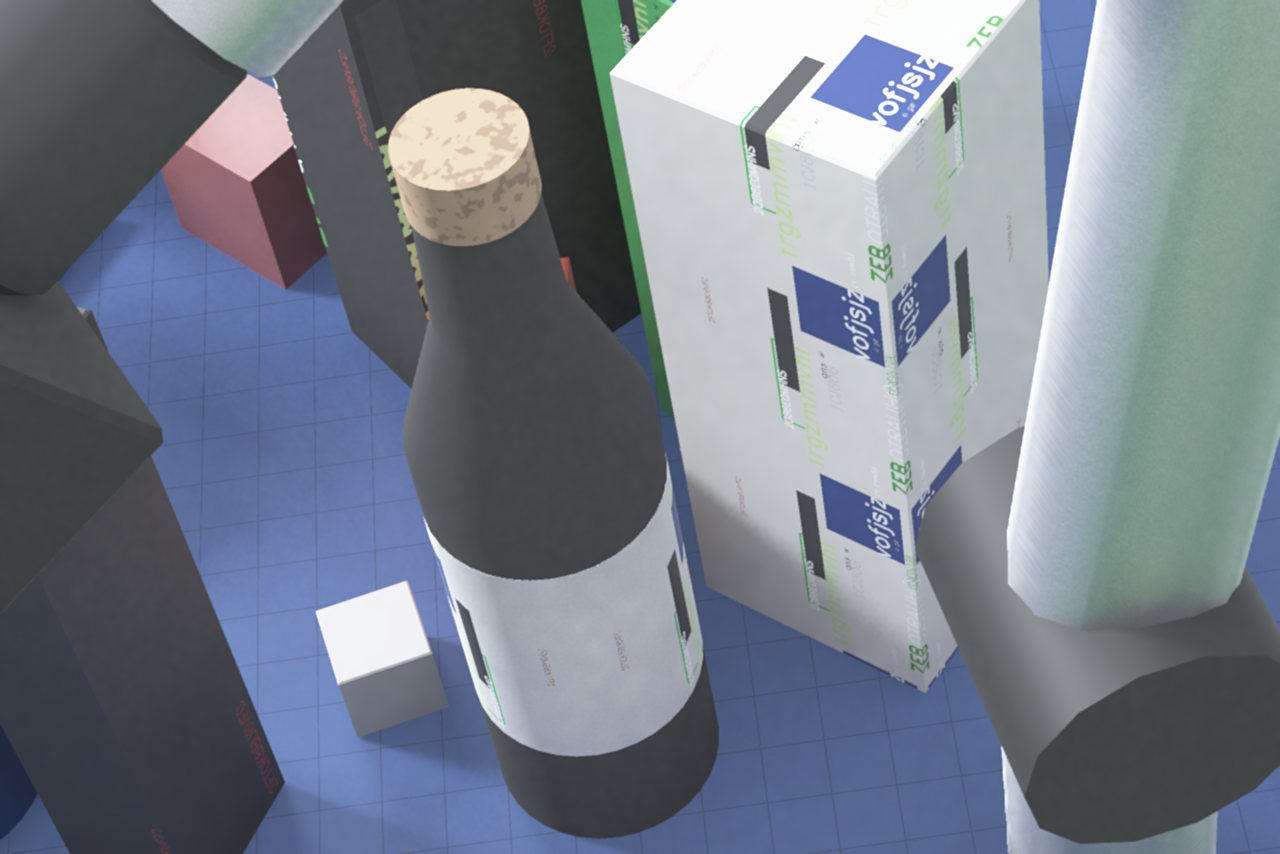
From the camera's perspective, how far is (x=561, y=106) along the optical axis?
0.811m

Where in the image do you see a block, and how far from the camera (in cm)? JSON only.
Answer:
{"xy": [247, 187], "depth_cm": 88.3}

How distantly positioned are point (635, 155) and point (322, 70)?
12.7 centimetres

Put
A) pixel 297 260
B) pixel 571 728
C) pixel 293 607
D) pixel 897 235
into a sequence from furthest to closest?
1. pixel 297 260
2. pixel 293 607
3. pixel 571 728
4. pixel 897 235

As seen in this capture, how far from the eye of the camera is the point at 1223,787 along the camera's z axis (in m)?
0.584

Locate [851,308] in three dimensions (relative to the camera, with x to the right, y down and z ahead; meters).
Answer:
(0.049, -0.027, 0.678)

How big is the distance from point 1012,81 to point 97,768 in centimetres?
27.9

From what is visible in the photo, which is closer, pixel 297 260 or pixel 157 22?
pixel 157 22

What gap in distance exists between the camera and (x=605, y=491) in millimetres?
670

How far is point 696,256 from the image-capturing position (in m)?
0.702

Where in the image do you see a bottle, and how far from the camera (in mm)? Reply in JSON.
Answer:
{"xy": [546, 492], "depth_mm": 664}

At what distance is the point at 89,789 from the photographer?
0.738 m

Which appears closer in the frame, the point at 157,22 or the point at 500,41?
the point at 157,22

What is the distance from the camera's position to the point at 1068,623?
0.559 m

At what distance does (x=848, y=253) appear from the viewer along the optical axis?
0.663 metres

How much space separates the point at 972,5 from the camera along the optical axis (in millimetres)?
667

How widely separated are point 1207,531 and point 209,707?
305 millimetres

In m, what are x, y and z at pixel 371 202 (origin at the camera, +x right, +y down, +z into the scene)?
(-0.074, -0.062, 0.808)

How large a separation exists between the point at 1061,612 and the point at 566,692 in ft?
0.632
